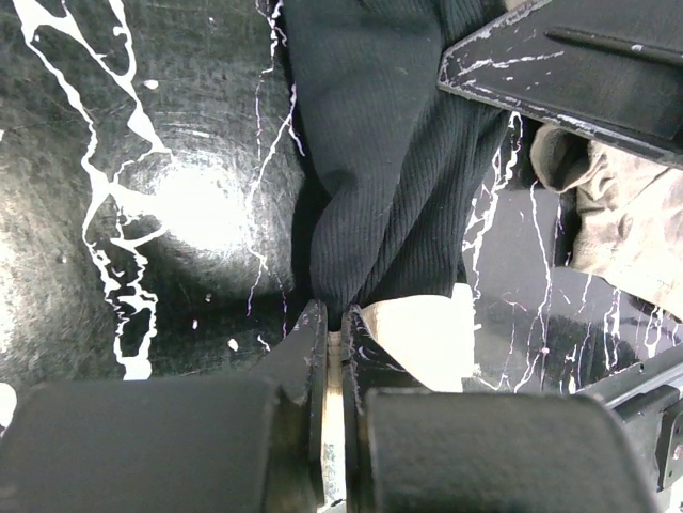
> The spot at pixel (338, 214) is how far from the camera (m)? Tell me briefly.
0.133 meters from the camera.
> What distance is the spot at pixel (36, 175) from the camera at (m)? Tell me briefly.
Around 0.106 meters.
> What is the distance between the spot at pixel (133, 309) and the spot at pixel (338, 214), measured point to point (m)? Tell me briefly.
That's roughly 0.068 meters.
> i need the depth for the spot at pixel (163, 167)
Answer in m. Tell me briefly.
The spot at pixel (163, 167) sits about 0.121 meters away.
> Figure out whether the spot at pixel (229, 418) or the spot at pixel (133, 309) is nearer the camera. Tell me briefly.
The spot at pixel (229, 418) is nearer.
